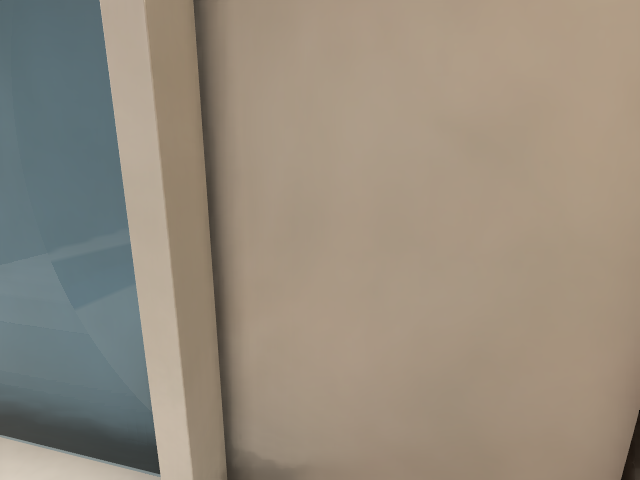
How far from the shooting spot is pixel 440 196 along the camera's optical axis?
36.8cm

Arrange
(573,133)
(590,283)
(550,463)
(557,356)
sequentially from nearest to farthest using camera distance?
1. (573,133)
2. (590,283)
3. (557,356)
4. (550,463)

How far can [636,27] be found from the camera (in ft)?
0.976

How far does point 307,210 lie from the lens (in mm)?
407

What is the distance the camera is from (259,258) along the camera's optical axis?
0.437m

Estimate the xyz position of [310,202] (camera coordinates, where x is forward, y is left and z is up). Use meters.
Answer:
(0.404, 0.012, 0.047)

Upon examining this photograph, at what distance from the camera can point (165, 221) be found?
34.0 cm

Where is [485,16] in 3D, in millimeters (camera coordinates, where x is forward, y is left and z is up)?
(321, -165, 222)

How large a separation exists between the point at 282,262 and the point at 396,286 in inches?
5.92

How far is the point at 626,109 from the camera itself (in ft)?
1.025

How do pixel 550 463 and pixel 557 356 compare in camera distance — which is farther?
pixel 550 463

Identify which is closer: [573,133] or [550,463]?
[573,133]

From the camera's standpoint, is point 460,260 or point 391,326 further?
point 391,326

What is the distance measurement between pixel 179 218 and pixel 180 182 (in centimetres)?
4.0

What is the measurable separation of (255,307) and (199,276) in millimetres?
93

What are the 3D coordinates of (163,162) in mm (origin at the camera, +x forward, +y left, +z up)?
(330, 160, 79)

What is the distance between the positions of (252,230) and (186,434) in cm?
26.7

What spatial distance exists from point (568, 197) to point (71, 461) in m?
0.794

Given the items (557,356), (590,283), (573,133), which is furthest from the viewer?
(557,356)

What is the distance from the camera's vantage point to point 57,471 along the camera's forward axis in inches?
19.80

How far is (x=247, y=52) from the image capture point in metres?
0.381

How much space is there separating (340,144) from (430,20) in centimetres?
15.2

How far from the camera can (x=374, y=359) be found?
431 millimetres
